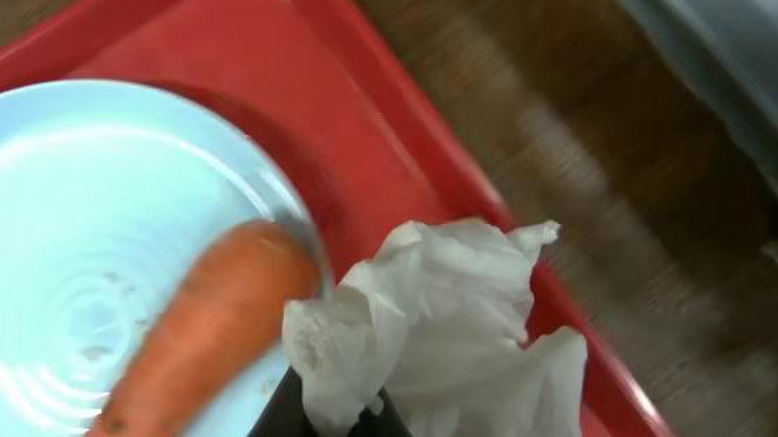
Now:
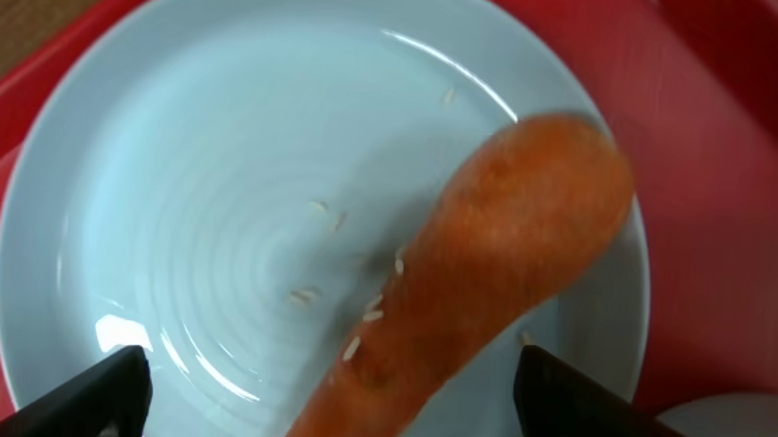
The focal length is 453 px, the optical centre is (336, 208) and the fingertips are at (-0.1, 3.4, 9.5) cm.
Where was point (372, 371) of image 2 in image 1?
[110, 421]
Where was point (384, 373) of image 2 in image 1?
[119, 422]
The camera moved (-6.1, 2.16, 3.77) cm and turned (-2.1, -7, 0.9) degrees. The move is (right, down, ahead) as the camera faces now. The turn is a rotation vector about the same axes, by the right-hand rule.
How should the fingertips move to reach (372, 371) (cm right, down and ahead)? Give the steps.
Same point in image 1: (110, 421)
Lens distortion: small
Without the rotation = (110, 421) rotated by (2.1, 7, -0.9) degrees = (181, 394)
Shift in x = 181 - 372 = -191 px
Pixels from centre = 181 - 336 = -155 px
Depth = (focal length * move right - pixels from centre * move ahead) / shift = (453 * (-6.1) - (-155) * 3.77) / (-191) = (-2763.3 - (-584.35)) / (-191) = -2178.95 / (-191) = 11.4 cm
Right of the camera = (x - centre x) * depth / focal length = (372 - 336) * 11.4 / 453 = 0.9 cm
Down from the camera = (y - centre y) * depth / focal length = (371 - 208) * 11.4 / 453 = 4.1 cm
Offset = (right, down, depth) - fingertips = (0.9, 4.1, 11.4) - (-0.1, 3.4, 9.5) = (1.0, 0.7, 1.9) cm
Would closing now pinch that exact spot? maybe
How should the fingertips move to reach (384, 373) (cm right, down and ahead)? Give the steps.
Same point in image 1: (119, 422)
Lens distortion: small
Without the rotation = (119, 422) rotated by (2.1, 7, -0.9) degrees = (189, 395)
Shift in x = 189 - 384 = -195 px
Pixels from centre = 189 - 336 = -147 px
Depth = (focal length * move right - pixels from centre * move ahead) / shift = (453 * (-6.1) - (-147) * 3.77) / (-195) = (-2763.3 - (-554.19)) / (-195) = -2209.11 / (-195) = 11.3 cm
Right of the camera = (x - centre x) * depth / focal length = (384 - 336) * 11.3 / 453 = 1.2 cm
Down from the camera = (y - centre y) * depth / focal length = (373 - 208) * 11.3 / 453 = 4.1 cm
Offset = (right, down, depth) - fingertips = (1.2, 4.1, 11.3) - (-0.1, 3.4, 9.5) = (1.3, 0.7, 1.8) cm
Would closing now pinch that exact spot? maybe
